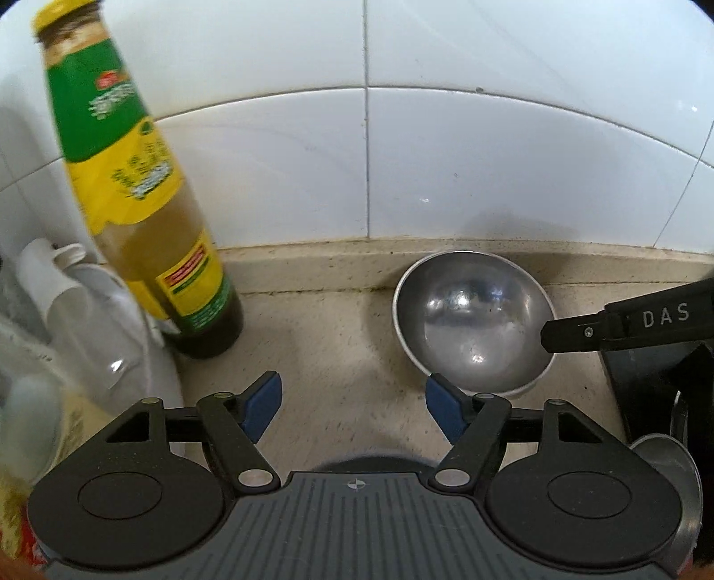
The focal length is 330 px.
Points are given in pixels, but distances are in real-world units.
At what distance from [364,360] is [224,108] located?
197 mm

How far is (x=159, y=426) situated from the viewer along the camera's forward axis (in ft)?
0.245

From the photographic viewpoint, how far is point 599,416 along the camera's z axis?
200 mm

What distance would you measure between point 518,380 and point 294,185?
19.6 cm

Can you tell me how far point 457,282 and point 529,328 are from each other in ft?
0.203

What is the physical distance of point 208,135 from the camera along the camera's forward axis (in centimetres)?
18.0

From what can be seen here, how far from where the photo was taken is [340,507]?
5.2cm

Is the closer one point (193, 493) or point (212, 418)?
point (193, 493)

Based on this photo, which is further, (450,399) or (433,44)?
(433,44)

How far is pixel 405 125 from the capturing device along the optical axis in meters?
0.184

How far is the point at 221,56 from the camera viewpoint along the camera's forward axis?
0.140 m

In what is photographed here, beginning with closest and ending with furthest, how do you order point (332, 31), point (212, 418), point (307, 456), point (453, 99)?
point (212, 418)
point (332, 31)
point (453, 99)
point (307, 456)

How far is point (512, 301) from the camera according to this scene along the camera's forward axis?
8.71 inches

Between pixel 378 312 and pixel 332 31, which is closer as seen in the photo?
pixel 332 31

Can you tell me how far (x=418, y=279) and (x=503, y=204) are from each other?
92 millimetres

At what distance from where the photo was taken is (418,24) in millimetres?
131

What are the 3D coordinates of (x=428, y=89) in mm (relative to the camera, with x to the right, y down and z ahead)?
(42, -125, 164)

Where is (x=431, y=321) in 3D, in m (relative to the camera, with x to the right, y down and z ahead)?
(0.051, 0.013, 0.224)

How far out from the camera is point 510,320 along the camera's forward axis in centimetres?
22.2

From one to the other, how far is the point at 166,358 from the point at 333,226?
157mm

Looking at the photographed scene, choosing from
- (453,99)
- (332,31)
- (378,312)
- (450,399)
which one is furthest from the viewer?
(378,312)

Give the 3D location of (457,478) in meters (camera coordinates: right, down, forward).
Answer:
(0.021, 0.036, 0.059)

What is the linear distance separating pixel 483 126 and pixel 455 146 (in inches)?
0.92
